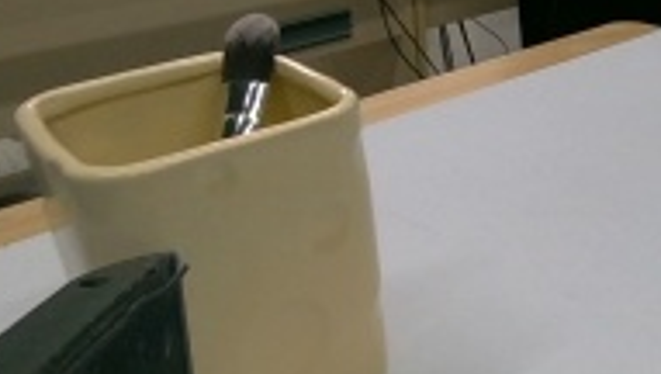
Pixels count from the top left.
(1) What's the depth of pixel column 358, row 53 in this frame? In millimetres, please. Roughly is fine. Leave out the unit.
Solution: 1772
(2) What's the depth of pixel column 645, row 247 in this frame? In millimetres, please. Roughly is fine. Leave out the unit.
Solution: 324
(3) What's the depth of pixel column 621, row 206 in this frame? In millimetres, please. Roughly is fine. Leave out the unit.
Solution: 361
